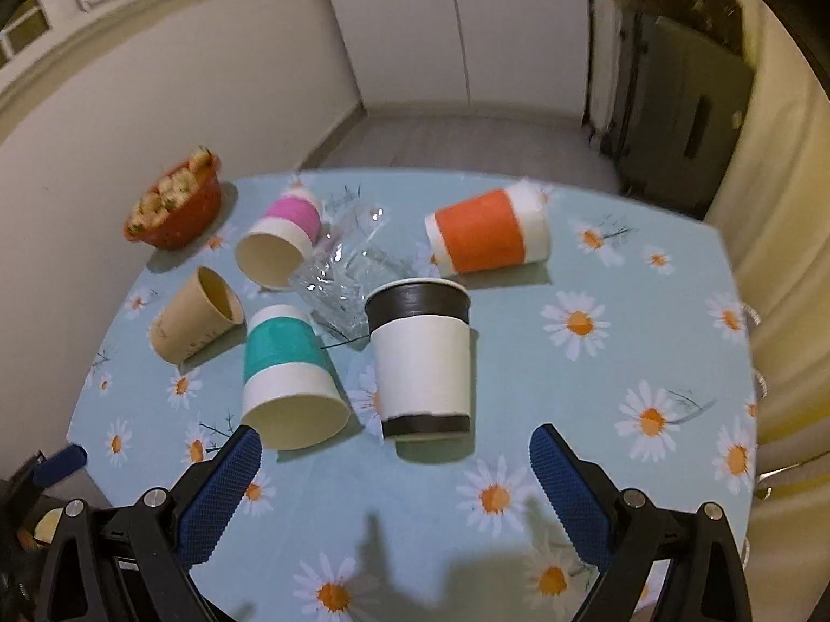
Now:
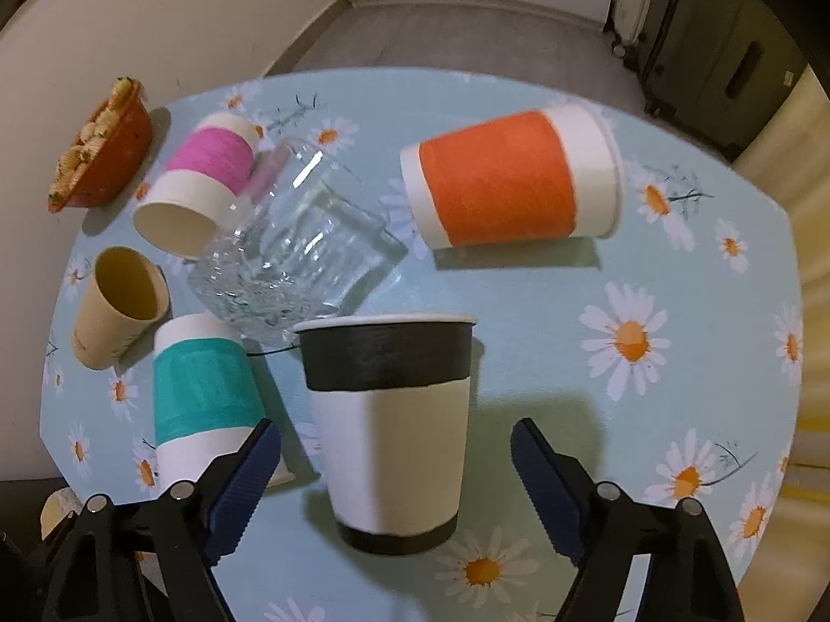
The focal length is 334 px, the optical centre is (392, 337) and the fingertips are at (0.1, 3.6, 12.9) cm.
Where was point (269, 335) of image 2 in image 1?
[340, 319]
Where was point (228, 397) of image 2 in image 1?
[310, 350]
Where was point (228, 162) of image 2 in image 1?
[307, 221]
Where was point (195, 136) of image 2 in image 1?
[282, 200]
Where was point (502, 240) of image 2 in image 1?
[485, 266]
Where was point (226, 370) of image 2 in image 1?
[308, 336]
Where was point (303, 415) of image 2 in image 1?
[353, 385]
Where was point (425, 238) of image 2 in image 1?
[439, 269]
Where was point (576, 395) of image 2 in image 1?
[544, 359]
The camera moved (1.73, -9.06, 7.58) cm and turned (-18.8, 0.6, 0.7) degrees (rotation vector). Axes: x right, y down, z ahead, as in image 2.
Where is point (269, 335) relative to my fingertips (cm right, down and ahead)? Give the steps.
Same point in image 1: (340, 319)
Lens distortion: small
Corrected for the turn = (340, 319) rotated by (18.8, -0.6, -0.7) degrees = (331, 203)
Shift in y = 203 - 335 = -132 px
Pixels from centre = 203 - 337 = -134 px
Depth = (focal length * move down - pixels from centre * move ahead) / shift = (334 * (-9.06) - (-134) * 7.58) / (-132) = (-3026.04 - (-1015.72)) / (-132) = -2010.32 / (-132) = 15.2 cm
Right of the camera ~ -5.9 cm
Down from the camera ~ -0.1 cm
Offset = (right, down, depth) - fingertips = (-5.9, -0.1, 15.2) - (0.1, 3.6, 12.9) = (-6.0, -3.7, 2.3) cm
Between the fingers? no
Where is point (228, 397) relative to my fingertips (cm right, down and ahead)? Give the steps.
Same point in image 1: (310, 350)
Lens distortion: large, but it has little effect on this depth
Corrected for the turn = (310, 350) rotated by (18.8, -0.6, -0.7) degrees = (302, 239)
Shift in y = 239 - 397 = -158 px
Pixels from centre = 239 - 337 = -98 px
Depth = (focal length * move down - pixels from centre * move ahead) / shift = (334 * (-9.06) - (-98) * 7.58) / (-158) = (-3026.04 - (-742.84)) / (-158) = -2283.2 / (-158) = 14.5 cm
Right of the camera ~ -7.9 cm
Down from the camera ~ 2.9 cm
Offset = (right, down, depth) - fingertips = (-7.9, 2.9, 14.5) - (0.1, 3.6, 12.9) = (-8.0, -0.7, 1.6) cm
Between the fingers? no
